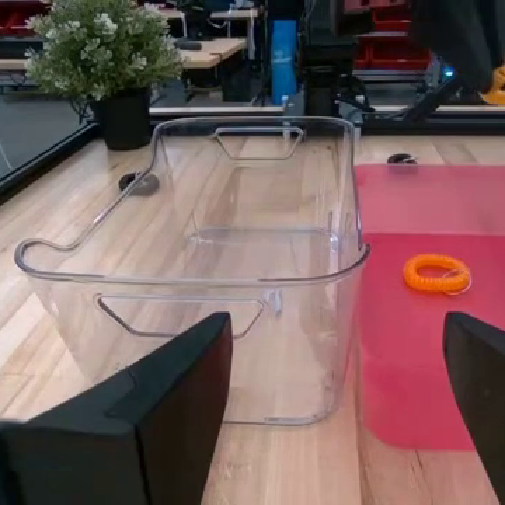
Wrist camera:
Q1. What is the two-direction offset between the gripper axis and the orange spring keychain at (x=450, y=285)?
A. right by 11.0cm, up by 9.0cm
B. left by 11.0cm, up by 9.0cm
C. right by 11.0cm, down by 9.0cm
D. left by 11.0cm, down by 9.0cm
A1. C.

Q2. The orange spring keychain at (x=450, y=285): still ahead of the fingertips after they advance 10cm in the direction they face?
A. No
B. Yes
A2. B.

